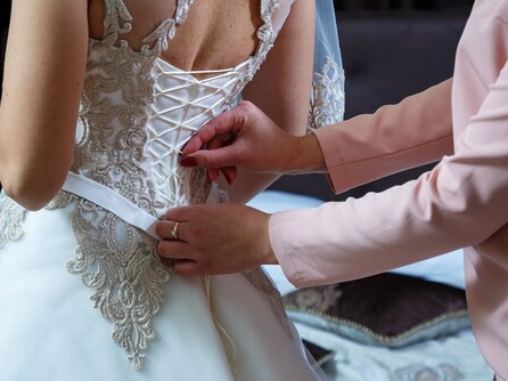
The distance from the camera to the spot at <232, 293> is 5 ft.
The depth of the decorative pillow located at <381, 308> is 8 ft.
Out of the spot at <379, 25> and the spot at <267, 98>, the one further from the camera is the spot at <379, 25>.
The spot at <152, 232> is at a depth of 5 ft.
